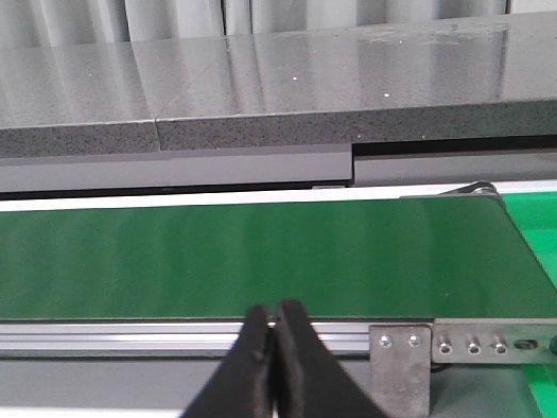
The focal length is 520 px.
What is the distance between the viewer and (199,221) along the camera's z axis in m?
0.417

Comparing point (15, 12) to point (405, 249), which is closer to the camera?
point (405, 249)

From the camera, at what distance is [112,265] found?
0.368 m

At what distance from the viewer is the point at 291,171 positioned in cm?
62.3

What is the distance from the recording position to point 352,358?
31.8cm

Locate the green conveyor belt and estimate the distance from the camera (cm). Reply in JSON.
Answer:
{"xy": [229, 265], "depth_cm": 35.7}

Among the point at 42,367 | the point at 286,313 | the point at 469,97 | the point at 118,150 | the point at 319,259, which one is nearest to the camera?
the point at 286,313

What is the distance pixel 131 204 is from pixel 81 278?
0.282 meters

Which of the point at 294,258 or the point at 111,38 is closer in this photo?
the point at 294,258

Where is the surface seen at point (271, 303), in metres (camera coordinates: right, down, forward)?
(-0.005, 0.057, 0.317)

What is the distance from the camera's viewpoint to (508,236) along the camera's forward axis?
364 mm

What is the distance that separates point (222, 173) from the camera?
63.2 centimetres

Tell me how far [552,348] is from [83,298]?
0.909 ft

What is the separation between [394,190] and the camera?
0.606 meters

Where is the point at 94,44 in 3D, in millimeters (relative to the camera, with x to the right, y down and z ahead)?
(-420, -377, 1189)

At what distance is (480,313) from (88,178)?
508 millimetres

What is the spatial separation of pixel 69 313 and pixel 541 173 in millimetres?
517

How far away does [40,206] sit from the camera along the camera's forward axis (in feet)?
2.103
